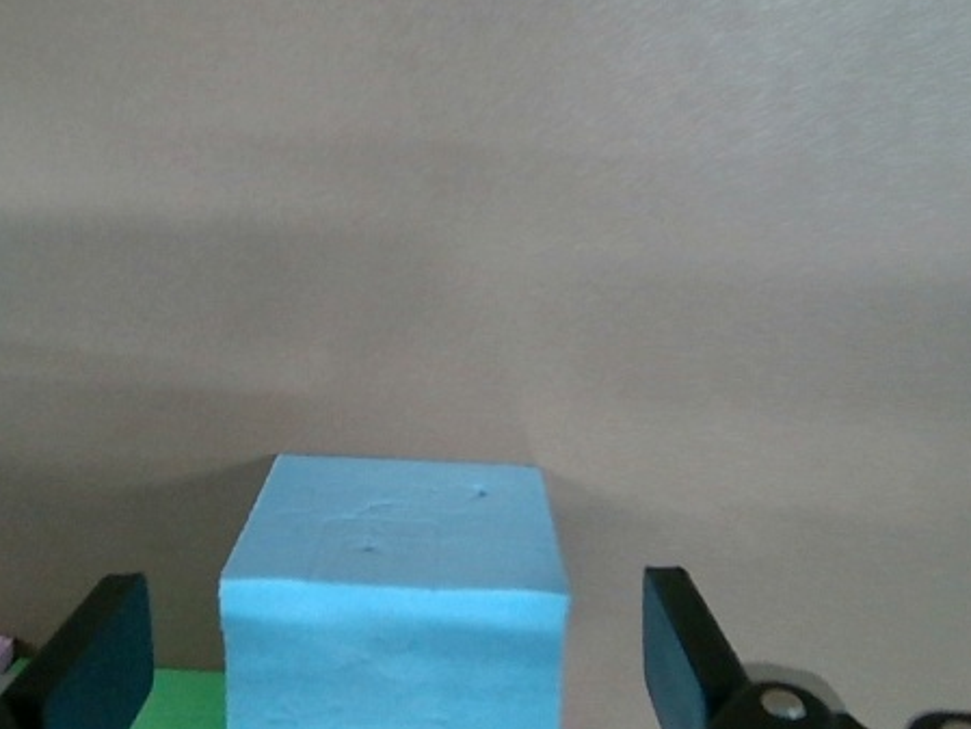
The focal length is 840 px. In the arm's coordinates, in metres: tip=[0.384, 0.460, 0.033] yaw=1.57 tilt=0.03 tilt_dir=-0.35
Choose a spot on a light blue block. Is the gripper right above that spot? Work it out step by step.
Light blue block: at (396, 589)
Going straight down, the gripper lands at: (397, 585)
Error right in the image ≈ 0.002 m
Error up in the image ≈ 0.014 m
Image right, in the arm's axes = (cos(yaw), sin(yaw)) = (cos(1.57), sin(1.57)) = (0.001, 1.000)
Image up, in the arm's axes = (-sin(yaw), cos(yaw)) = (-1.000, 0.001)
Move = error right × image right + error up × image up = 0.002 × (0.001, 1.000) + 0.014 × (-1.000, 0.001) = (-0.014, 0.002) m
New position = tip + move = (0.384, 0.460) + (-0.014, 0.002) = (0.370, 0.462) m
Length of the move = √((-0.014)² + 0.002²) = 0.014 m
Lined up (within 0.02 m)? 0.014 < 0.02, so yes
